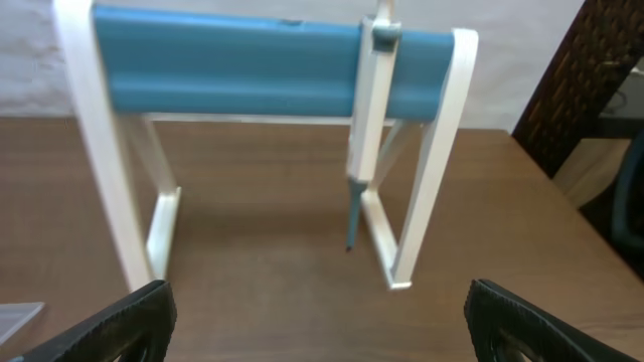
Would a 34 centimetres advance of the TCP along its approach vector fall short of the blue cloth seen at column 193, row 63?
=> no
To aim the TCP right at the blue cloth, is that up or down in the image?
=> up
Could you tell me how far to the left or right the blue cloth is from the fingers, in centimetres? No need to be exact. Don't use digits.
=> left ten centimetres
